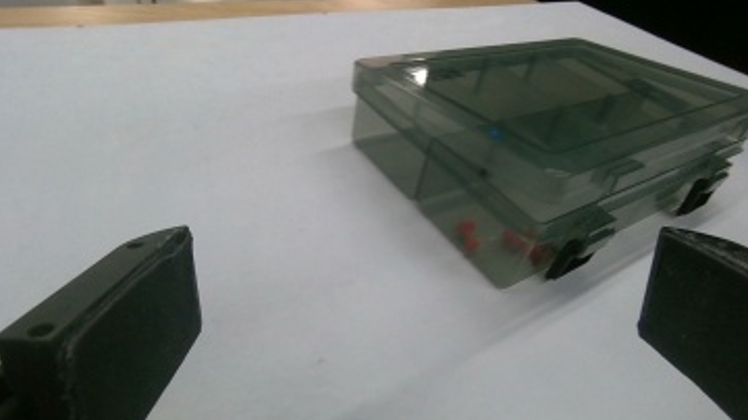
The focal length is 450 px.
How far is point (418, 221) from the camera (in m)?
0.223
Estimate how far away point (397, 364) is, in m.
0.164
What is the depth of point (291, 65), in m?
0.326
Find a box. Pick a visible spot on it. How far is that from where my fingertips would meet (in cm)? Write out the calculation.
Where the fingertips would meet: at (410, 264), depth ≈ 11.4 cm
Box: at (555, 129), depth ≈ 24.7 cm
Forward = object depth − fingertip depth = 24.7 − 11.4 = 13.3 cm
Right of the fingertips ≈ 9.1 cm
Down from the fingertips ≈ -6.5 cm
Distance = √(forward² + right² + down²) = √(13.3² + 9.1² + (-6.5)²) = 17.4 cm
